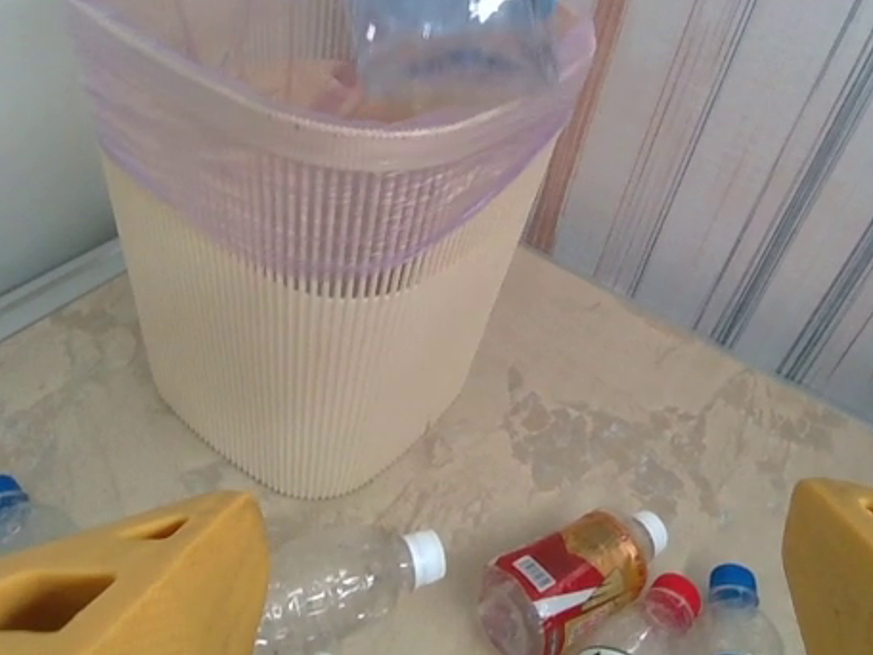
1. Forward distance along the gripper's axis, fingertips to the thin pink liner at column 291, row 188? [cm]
22.9
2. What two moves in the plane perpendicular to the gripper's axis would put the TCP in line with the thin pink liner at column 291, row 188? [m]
left: 0.098, then down: 0.047
